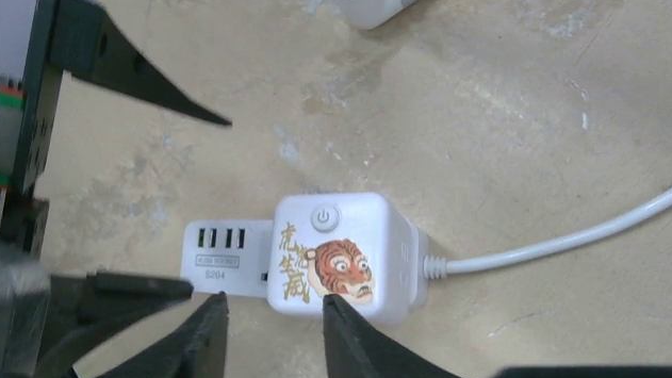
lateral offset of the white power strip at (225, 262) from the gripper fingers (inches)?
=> 1.4 inches left
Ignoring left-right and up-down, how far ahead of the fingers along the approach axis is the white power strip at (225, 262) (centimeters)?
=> Around 10.7 centimeters
